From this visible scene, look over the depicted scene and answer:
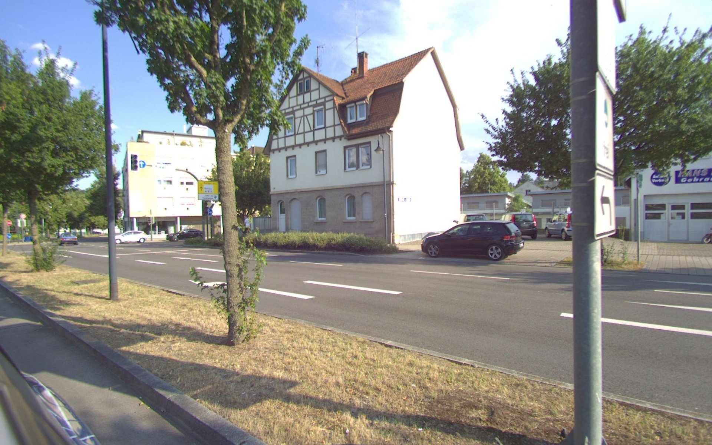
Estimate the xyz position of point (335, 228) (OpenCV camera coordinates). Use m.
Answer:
(-1.01, 0.46, 23.90)

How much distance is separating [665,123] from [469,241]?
700 cm

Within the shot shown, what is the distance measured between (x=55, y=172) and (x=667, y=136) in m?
17.7

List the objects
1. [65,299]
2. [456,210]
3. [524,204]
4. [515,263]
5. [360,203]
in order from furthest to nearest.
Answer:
1. [524,204]
2. [456,210]
3. [360,203]
4. [515,263]
5. [65,299]

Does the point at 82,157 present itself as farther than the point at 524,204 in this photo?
No

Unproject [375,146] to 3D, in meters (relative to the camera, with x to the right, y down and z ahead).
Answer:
(1.44, -4.26, 21.74)

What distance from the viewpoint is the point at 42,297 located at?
25.3 feet

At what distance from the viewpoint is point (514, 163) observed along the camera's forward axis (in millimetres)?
14115

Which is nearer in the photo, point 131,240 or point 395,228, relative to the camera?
point 395,228

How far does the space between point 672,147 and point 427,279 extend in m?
8.33

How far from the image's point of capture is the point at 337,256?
18523mm

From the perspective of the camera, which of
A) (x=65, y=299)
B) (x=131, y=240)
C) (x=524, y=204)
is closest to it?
(x=65, y=299)

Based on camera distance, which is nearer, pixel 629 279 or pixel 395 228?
pixel 629 279

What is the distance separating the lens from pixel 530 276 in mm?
10419

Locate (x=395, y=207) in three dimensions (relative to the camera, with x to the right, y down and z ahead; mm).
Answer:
(2572, -763, 21099)

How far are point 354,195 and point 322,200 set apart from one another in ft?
9.69

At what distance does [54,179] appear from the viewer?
1121 centimetres

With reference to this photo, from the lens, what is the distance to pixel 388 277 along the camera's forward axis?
10.8 metres

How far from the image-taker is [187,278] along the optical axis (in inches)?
449

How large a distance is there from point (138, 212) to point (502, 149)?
1973 inches

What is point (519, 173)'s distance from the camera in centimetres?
1529

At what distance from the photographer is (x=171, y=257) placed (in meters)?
21.1

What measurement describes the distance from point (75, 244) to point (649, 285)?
47787 mm
